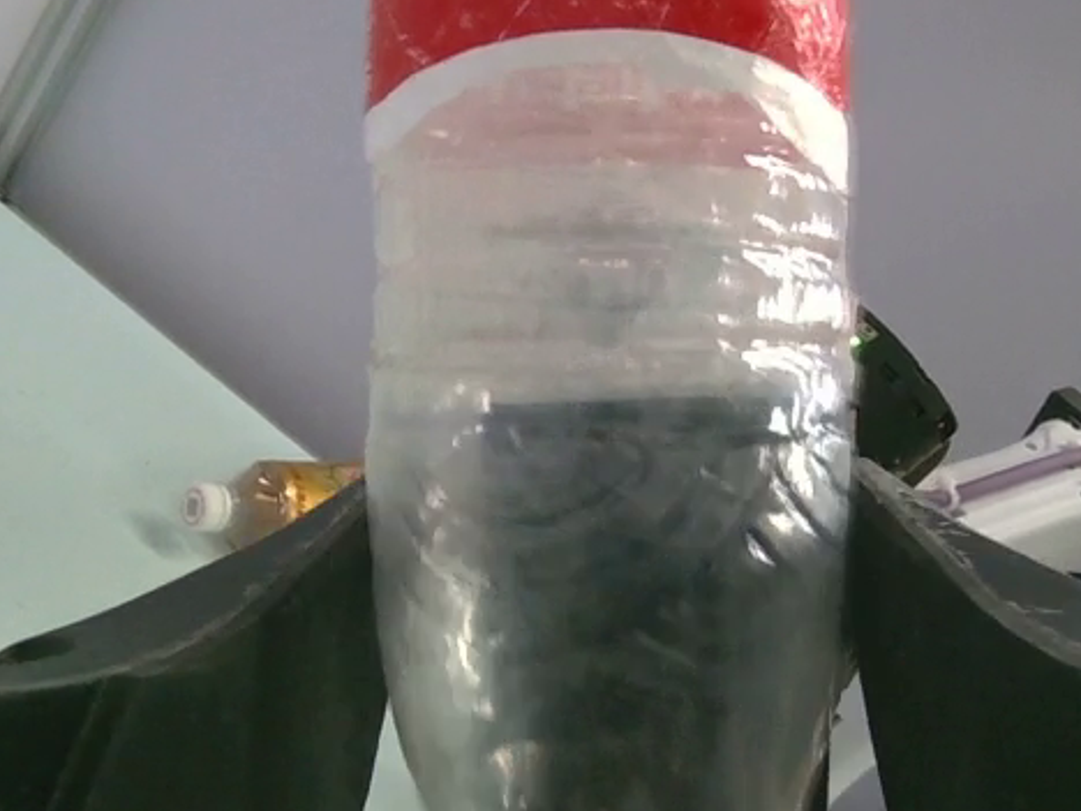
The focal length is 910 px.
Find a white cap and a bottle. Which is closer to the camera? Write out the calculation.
White cap: at (209, 502), depth ≈ 56.5 cm
Bottle: at (610, 132), depth ≈ 10.0 cm
Compare the depths: 10.0 < 56.5
Closer to the camera: bottle
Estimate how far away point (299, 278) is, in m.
0.81
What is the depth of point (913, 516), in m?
0.12
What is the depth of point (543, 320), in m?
0.10
